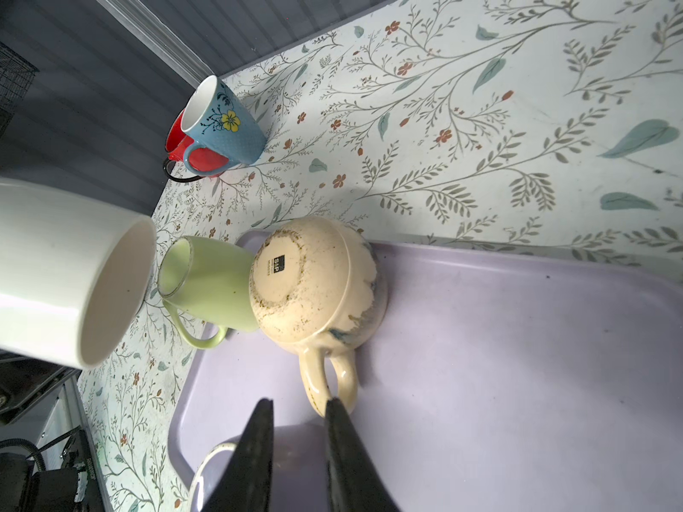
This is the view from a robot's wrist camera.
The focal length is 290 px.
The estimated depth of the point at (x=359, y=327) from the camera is 19.9 centimeters.
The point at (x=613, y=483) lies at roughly 15.8 centimeters from the camera.
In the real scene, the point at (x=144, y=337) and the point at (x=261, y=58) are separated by 53.4 centimeters, point to point.
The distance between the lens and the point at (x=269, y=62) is 51.2 centimeters.
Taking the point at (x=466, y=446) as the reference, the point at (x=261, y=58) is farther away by 35.2 centimeters.
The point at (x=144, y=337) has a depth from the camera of 44.3 centimeters.
